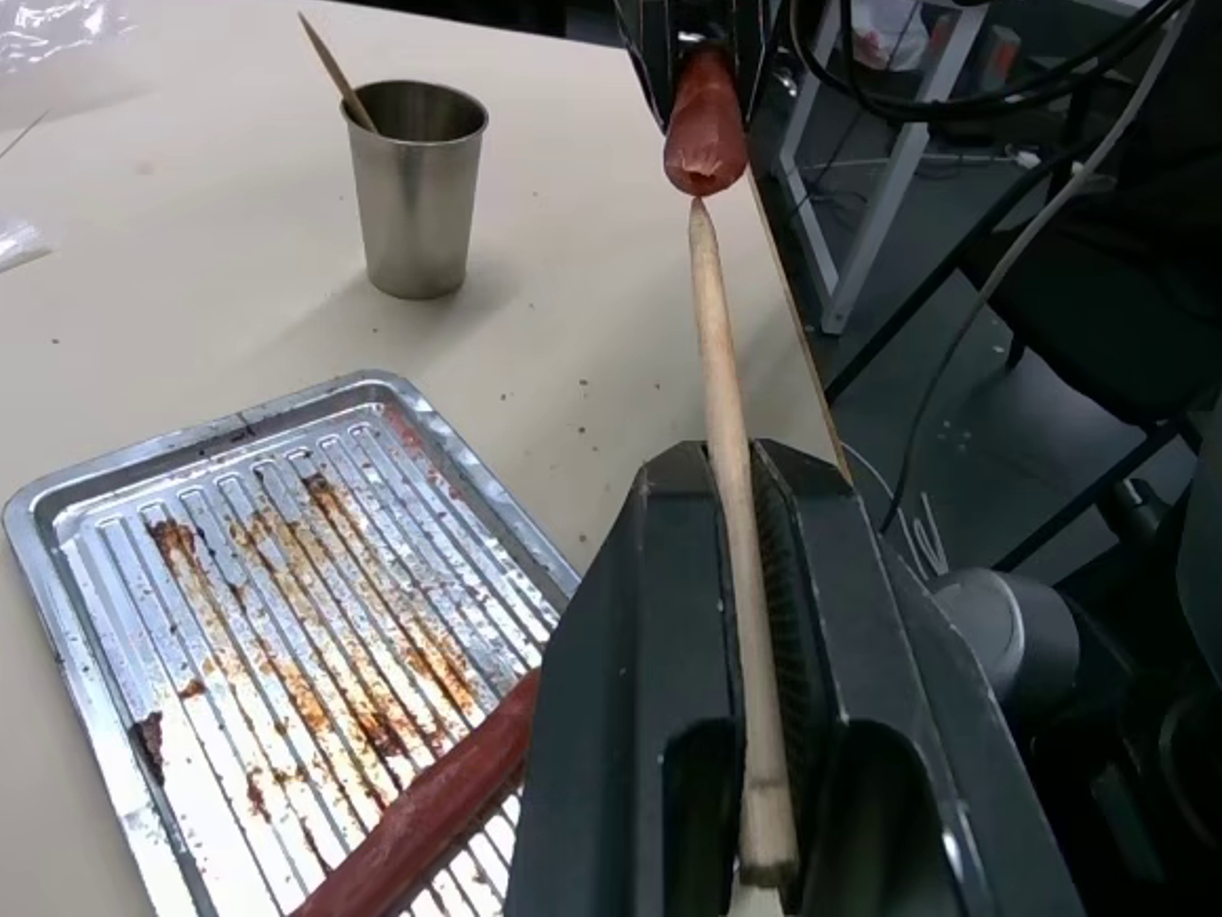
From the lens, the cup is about 36.3cm away.
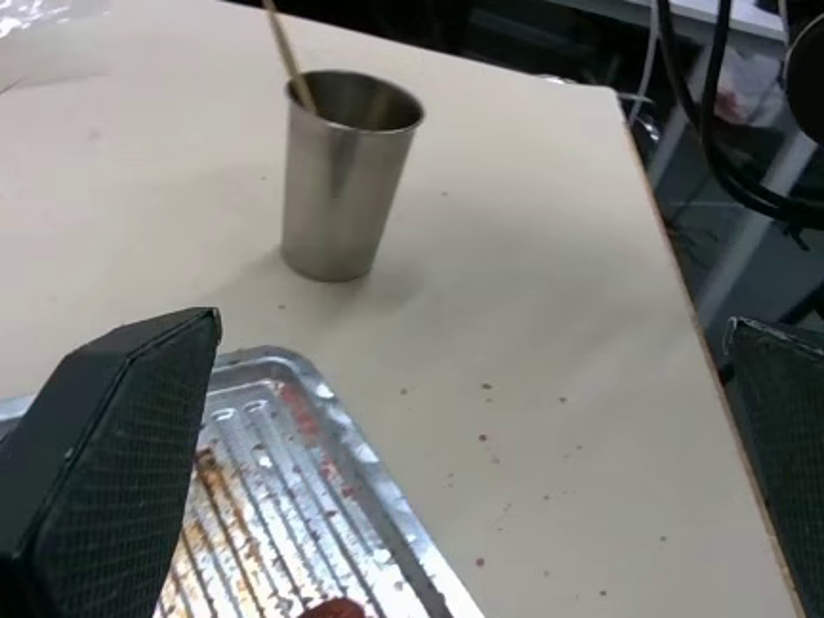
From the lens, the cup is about 33.7cm away.
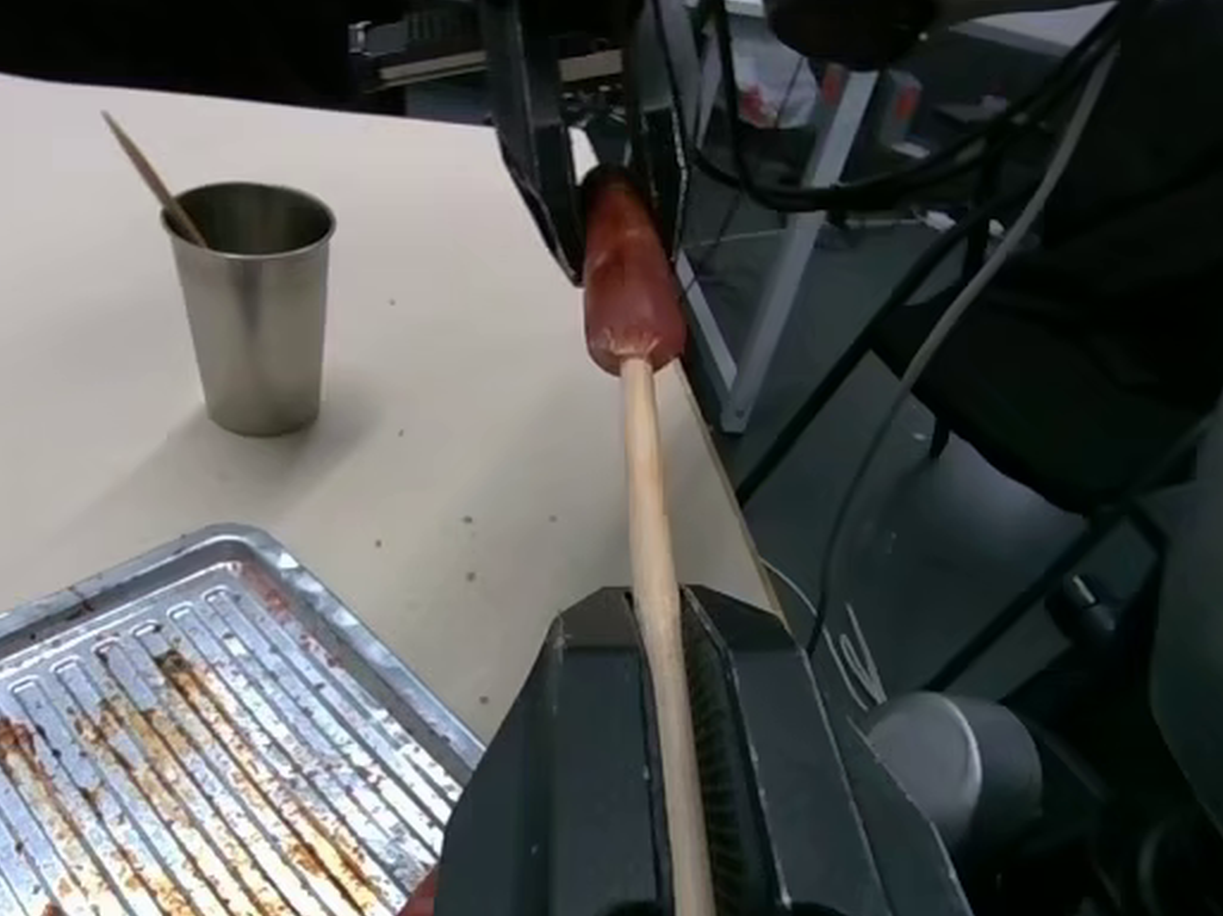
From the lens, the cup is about 35.4cm away.
